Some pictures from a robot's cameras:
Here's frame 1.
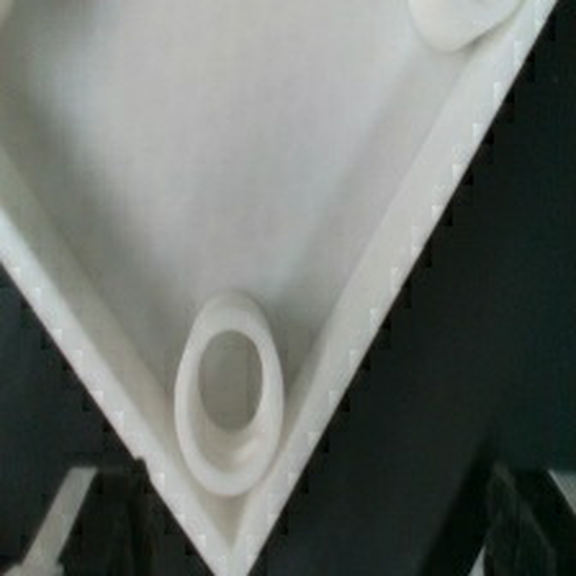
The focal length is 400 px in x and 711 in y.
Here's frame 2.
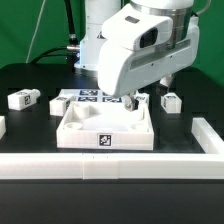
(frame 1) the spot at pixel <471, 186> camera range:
6 in
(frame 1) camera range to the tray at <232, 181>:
6 in
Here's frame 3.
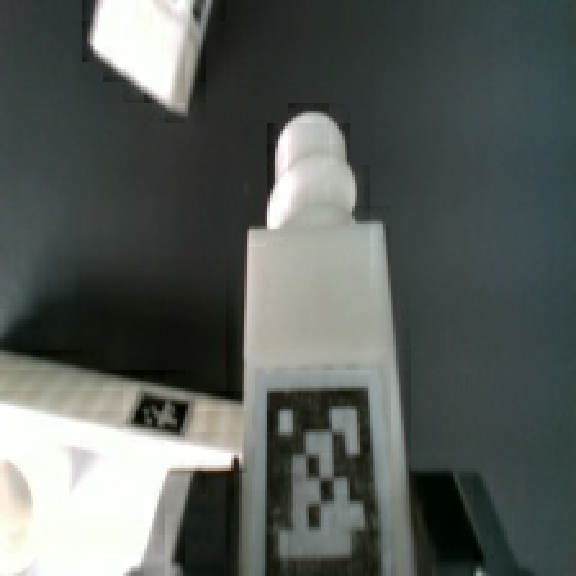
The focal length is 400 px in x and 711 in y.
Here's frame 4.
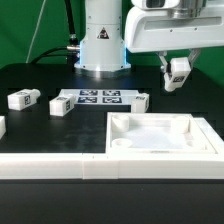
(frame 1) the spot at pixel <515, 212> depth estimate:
6 in
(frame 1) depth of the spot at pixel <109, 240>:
5 in
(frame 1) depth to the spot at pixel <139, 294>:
5 in
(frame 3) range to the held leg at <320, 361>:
3 in
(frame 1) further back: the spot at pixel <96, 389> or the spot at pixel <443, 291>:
the spot at pixel <443, 291>
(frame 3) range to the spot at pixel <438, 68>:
7 in
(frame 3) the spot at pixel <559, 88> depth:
7 in
